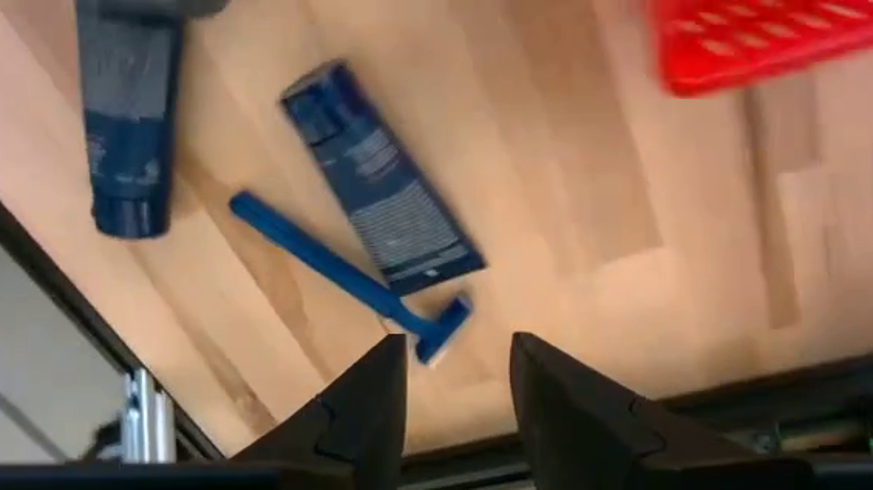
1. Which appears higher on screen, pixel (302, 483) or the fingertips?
the fingertips
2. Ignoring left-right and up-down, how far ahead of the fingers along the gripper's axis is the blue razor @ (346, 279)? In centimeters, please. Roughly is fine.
11
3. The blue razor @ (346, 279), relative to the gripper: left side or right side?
left
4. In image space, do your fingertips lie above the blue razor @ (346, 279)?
no
